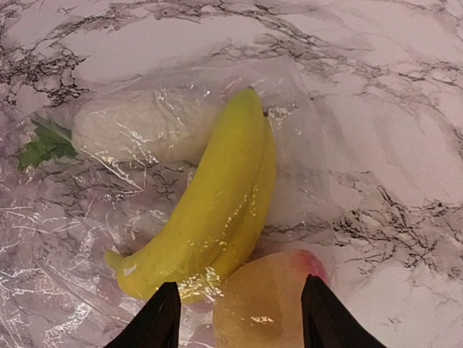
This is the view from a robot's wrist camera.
To bring the banana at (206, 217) toward the green leaf, should the gripper drag it rightward in the image?
no

Assuming they are the same real size, which would fill less of this camera's frame, the banana or the green leaf?
the green leaf

Approaching the green leaf to sweep it over to the banana: come at it from the left or right, in camera terms?
left

Reading the image from its top edge downward, does the banana come after the green leaf?
yes

